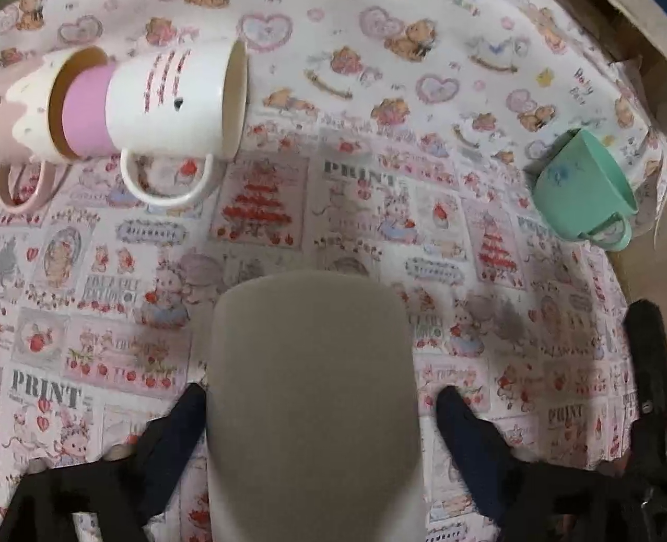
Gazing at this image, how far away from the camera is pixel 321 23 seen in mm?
160

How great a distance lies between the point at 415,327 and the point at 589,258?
26.4cm

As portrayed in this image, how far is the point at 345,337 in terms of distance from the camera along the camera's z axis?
0.09 m

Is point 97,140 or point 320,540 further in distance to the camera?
point 97,140

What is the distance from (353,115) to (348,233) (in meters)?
0.11

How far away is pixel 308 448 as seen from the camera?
73mm

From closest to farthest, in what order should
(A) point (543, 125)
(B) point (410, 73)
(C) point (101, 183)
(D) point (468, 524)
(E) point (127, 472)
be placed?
(E) point (127, 472), (D) point (468, 524), (C) point (101, 183), (B) point (410, 73), (A) point (543, 125)

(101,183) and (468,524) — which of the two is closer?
(468,524)

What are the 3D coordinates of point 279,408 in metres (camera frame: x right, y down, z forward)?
(-0.014, 0.036, 0.078)

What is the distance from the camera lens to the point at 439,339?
0.18m

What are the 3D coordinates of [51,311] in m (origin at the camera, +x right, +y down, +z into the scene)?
(-0.156, 0.018, 0.126)

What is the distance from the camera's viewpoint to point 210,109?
135 mm

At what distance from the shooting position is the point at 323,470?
71mm

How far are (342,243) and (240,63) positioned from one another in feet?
0.43

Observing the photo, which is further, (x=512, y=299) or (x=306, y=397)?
(x=512, y=299)

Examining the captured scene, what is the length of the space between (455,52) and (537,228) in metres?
0.17

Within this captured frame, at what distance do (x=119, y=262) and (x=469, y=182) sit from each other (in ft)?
0.86

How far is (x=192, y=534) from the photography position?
0.340 feet

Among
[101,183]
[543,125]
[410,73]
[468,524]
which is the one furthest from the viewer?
[543,125]

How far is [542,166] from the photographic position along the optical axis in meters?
0.27

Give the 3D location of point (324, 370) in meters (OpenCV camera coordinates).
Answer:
(-0.002, 0.027, 0.083)

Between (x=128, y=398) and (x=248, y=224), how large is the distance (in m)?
0.12

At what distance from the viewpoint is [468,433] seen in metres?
0.08
